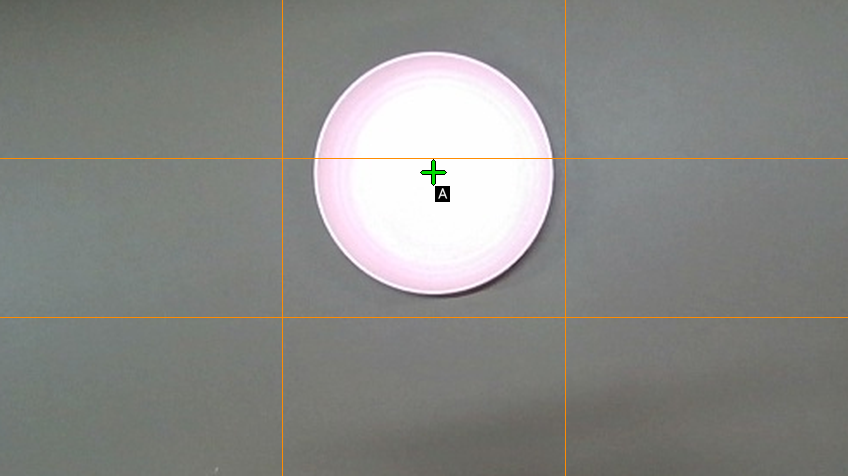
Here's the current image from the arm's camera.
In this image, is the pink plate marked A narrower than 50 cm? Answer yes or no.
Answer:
yes
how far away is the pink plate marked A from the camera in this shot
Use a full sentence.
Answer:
The picture puts the pink plate marked A at a depth of 56.5 cm.
